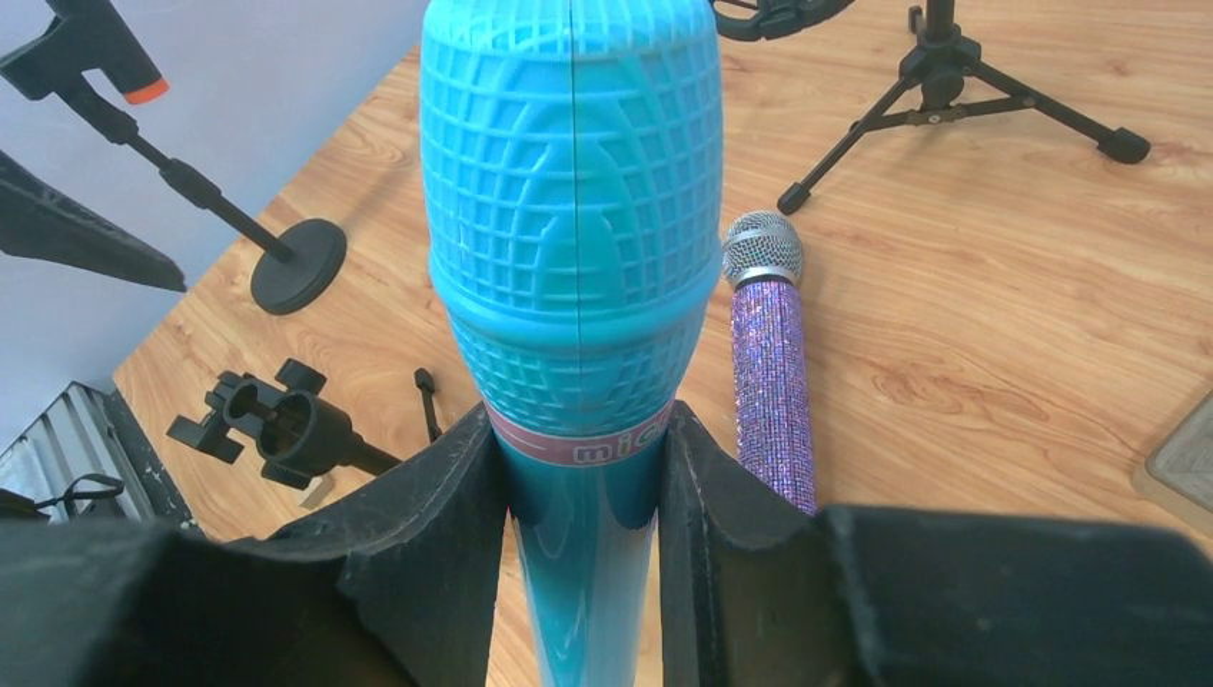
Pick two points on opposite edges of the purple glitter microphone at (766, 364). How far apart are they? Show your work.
Physical size ≈ 3.9 cm
Edge pixels: (732, 366), (805, 362)
Size in the image = √((805 − 732)² + (366 − 362)²) = 73 px
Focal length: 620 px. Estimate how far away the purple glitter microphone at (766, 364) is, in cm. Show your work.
Depth = focal length × physical size / size in the image = 620 × 3.9 / 73 = 33.1 cm
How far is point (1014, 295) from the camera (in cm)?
33.8
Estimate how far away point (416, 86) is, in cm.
71.5
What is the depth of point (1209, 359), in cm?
28.9
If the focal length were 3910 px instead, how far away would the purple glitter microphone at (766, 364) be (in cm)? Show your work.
Depth = focal length × physical size / size in the image = 3910 × 3.9 / 73 = 208.9 cm
